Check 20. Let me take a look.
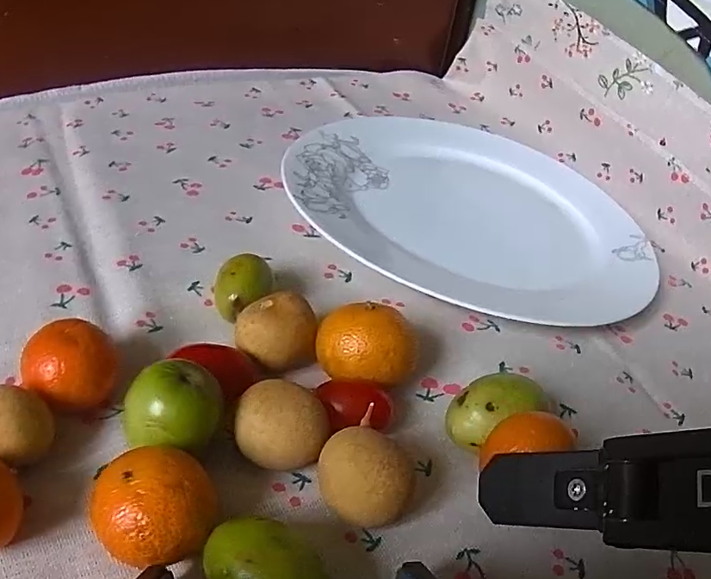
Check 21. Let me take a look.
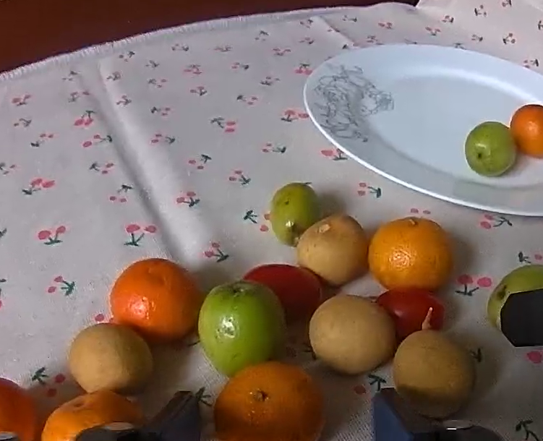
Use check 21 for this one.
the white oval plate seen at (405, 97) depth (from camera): 0.335 m
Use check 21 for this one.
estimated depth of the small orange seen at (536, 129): 0.274 m
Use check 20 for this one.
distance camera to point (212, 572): 0.140 m
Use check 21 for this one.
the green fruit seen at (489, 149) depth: 0.255 m
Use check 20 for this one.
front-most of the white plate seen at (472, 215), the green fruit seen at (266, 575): the green fruit
